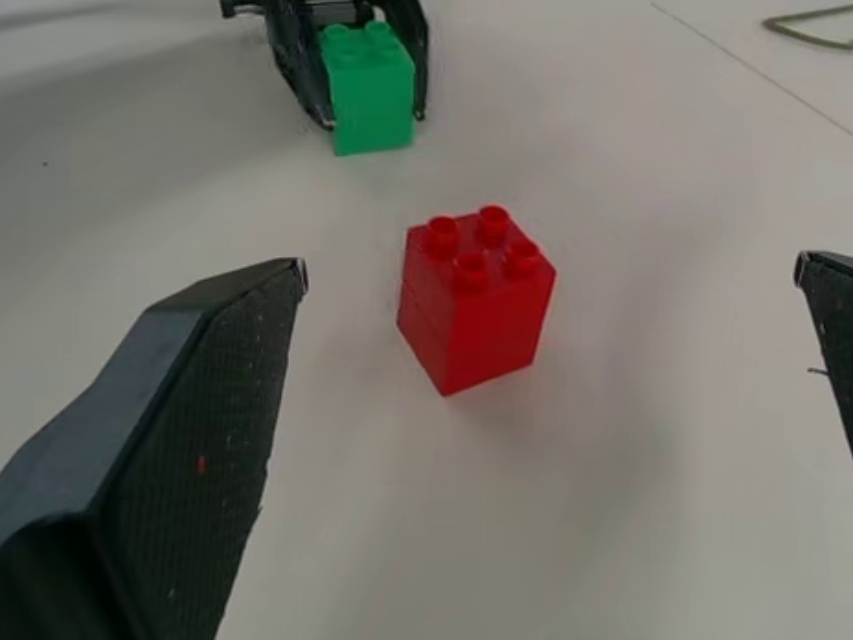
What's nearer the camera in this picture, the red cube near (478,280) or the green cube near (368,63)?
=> the red cube
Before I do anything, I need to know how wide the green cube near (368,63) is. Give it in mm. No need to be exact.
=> around 32 mm
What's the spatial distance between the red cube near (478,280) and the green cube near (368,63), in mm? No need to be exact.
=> around 122 mm
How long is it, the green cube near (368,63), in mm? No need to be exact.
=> around 48 mm
